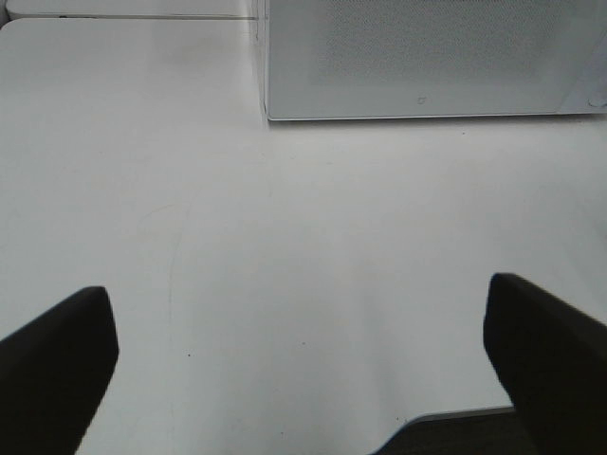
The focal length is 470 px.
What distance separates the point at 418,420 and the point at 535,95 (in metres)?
0.389

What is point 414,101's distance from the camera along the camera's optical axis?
527 mm

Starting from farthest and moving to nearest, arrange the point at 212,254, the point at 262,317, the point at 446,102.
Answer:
the point at 446,102
the point at 212,254
the point at 262,317

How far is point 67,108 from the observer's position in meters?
0.538

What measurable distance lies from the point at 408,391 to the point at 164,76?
45.7 centimetres

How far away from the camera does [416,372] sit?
0.368 meters

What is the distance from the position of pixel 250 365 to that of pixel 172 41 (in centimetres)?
46.5

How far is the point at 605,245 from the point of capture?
460mm

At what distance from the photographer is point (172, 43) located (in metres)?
0.638

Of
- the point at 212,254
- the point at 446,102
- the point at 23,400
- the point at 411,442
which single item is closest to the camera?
the point at 23,400

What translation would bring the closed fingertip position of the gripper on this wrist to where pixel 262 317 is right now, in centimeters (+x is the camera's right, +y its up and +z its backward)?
(-3.3, -6.0, -26.8)

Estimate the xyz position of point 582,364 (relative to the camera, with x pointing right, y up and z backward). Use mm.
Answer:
(51, -28, -85)

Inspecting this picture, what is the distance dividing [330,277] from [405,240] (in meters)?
0.086

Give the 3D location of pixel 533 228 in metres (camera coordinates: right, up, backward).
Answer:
(0.229, -0.022, -0.467)

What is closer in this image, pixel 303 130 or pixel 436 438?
pixel 436 438

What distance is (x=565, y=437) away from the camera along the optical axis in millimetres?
91

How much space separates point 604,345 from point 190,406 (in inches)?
12.36

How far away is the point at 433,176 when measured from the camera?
50.5cm

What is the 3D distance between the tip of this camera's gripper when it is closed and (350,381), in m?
0.263

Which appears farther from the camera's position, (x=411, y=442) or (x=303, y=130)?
(x=303, y=130)

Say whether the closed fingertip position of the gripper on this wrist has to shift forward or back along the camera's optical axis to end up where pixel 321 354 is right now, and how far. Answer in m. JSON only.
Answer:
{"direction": "forward", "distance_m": 0.251}

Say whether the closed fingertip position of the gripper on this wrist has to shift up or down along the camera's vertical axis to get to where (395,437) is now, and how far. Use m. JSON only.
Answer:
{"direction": "down", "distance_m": 0.134}

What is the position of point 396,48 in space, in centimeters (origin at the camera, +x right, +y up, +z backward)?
(9.5, 15.9, -47.2)

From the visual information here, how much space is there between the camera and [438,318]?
399mm

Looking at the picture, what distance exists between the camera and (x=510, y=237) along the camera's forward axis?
458 mm

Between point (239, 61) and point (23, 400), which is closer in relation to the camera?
point (23, 400)

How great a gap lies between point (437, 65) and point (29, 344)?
0.481 metres
